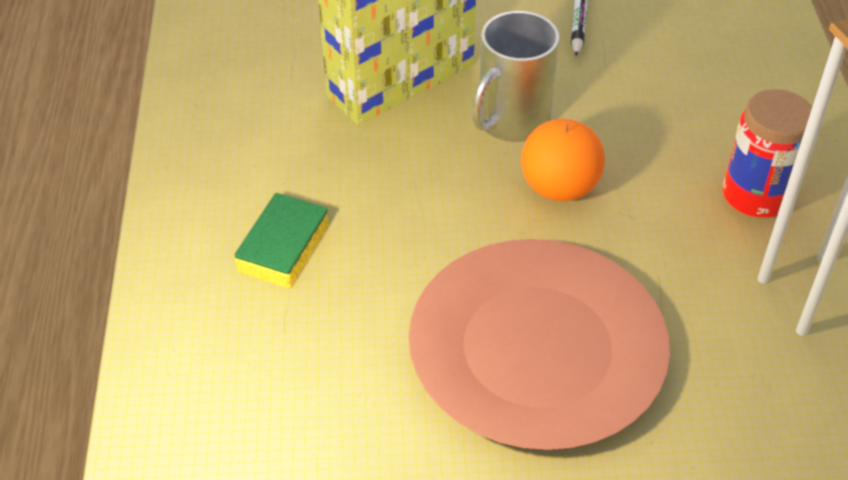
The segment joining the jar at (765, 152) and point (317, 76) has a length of 50.5 cm.
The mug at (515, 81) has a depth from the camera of 123.6 cm.
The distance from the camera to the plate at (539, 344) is 111.8 cm.
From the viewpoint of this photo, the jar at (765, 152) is 115.5 cm away.
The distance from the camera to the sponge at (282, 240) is 117.2 cm.
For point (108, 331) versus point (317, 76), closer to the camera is point (108, 331).
